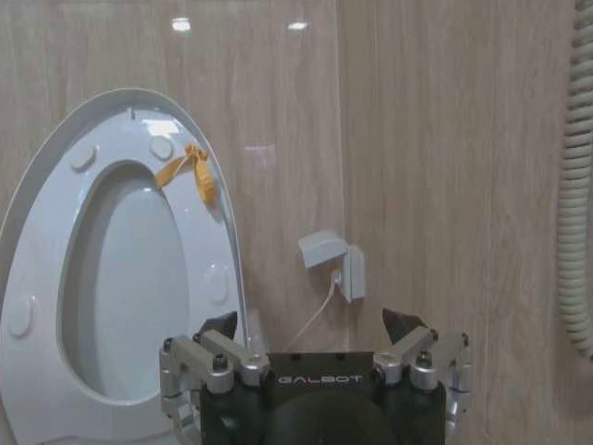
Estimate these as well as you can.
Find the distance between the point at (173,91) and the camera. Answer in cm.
The point at (173,91) sits about 79.1cm away.
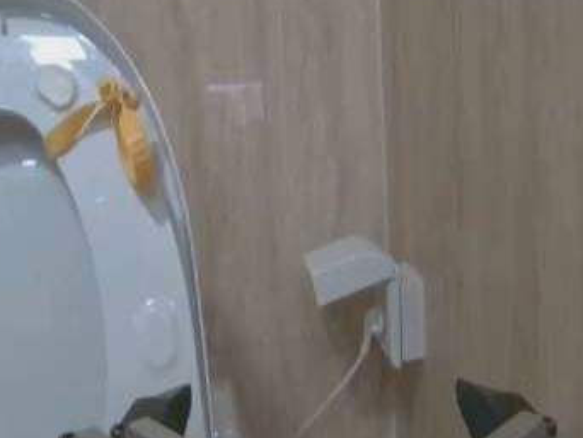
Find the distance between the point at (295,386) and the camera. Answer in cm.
The point at (295,386) sits about 83.2cm away.
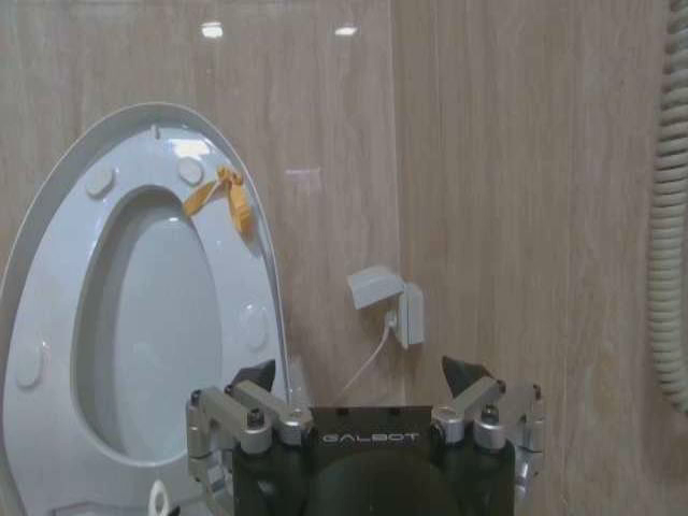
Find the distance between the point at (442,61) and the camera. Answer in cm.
The point at (442,61) sits about 57.8cm away.
